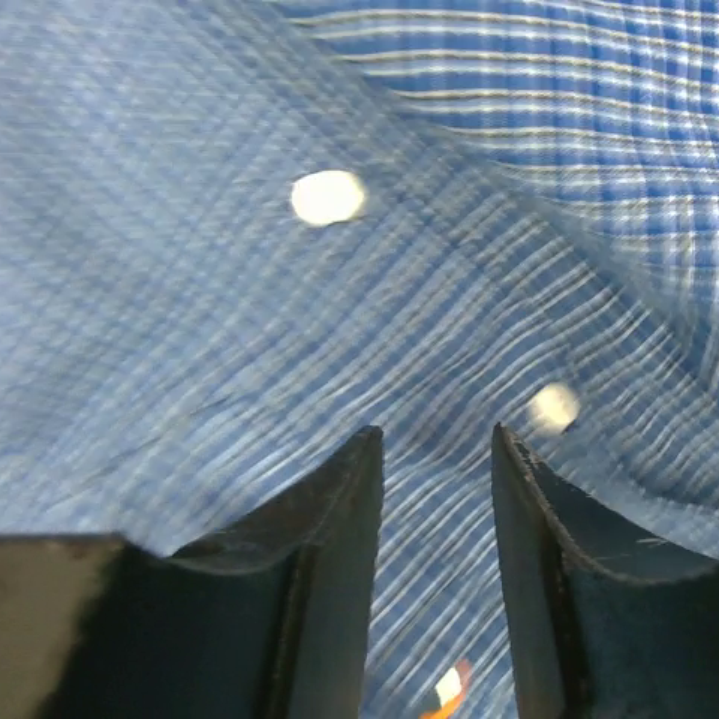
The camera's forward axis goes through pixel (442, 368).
Prompt: Hey, could you tell me where the white button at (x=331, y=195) sits relative to the gripper camera? Give me x, y, z in inches, with the axes defined as x right, y forward, z up.
Response: (-1.0, 5.5, 1.6)

